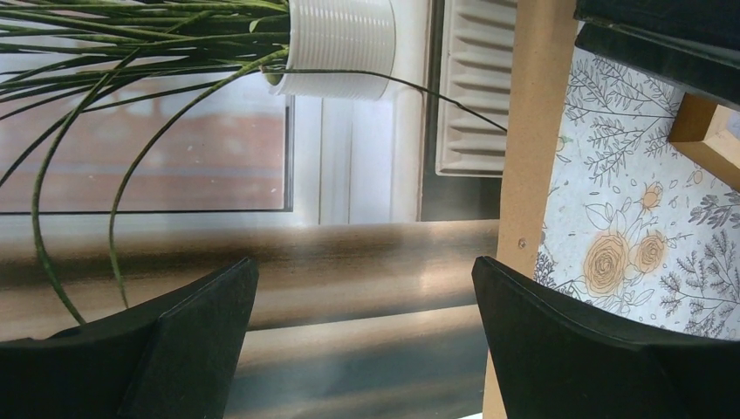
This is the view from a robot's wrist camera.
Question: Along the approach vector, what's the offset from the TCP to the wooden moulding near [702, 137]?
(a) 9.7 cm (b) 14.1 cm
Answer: a

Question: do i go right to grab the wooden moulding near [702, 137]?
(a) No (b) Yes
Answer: b

